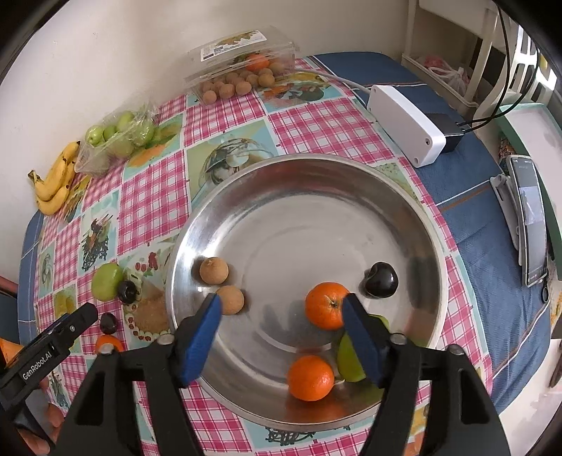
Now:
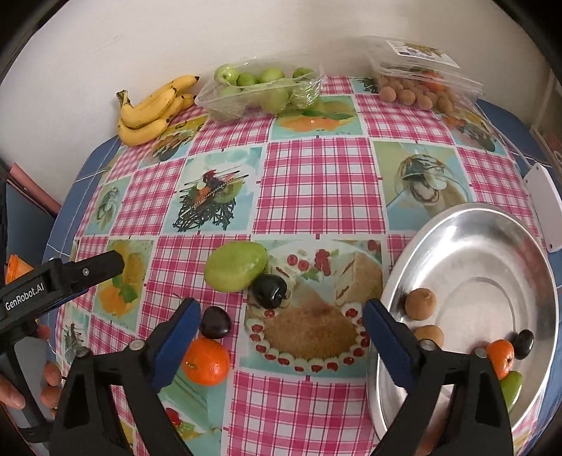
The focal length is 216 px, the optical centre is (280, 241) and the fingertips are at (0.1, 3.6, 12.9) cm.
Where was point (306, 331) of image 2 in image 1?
[153, 313]
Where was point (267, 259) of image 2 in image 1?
[124, 271]
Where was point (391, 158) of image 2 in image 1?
[198, 158]
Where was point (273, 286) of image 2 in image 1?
[124, 287]
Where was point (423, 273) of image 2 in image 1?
[213, 245]
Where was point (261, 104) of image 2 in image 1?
[115, 153]
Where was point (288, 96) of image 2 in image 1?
[128, 140]
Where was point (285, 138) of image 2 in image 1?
[131, 176]
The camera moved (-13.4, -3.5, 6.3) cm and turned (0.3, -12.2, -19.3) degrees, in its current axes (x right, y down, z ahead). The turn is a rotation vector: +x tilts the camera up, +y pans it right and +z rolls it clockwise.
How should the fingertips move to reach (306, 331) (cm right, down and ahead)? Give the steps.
In image 1: (153, 313)
Lens distortion: too large to triangulate
Depth ≈ 16.0 cm
Right of the camera ≈ 2.1 cm
Down from the camera ≈ 7.2 cm
From the fingertips = (right, down, depth) - fingertips = (2.1, 7.2, 16.0) - (0.1, 3.6, 12.9) = (2.0, 3.6, 3.1) cm
If I closed now, would that point be between the fingertips? no
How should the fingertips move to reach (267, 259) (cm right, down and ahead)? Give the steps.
In image 1: (124, 271)
Lens distortion: too large to triangulate
Depth ≈ 17.3 cm
Right of the camera = (x - centre x) * depth / focal length = (267 - 280) * 17.3 / 216 = -1.0 cm
Down from the camera = (y - centre y) * depth / focal length = (259 - 241) * 17.3 / 216 = 1.4 cm
From the fingertips = (right, down, depth) - fingertips = (-1.0, 1.4, 17.3) - (0.1, 3.6, 12.9) = (-1.1, -2.2, 4.4) cm
If I closed now, would that point be between the fingertips? no
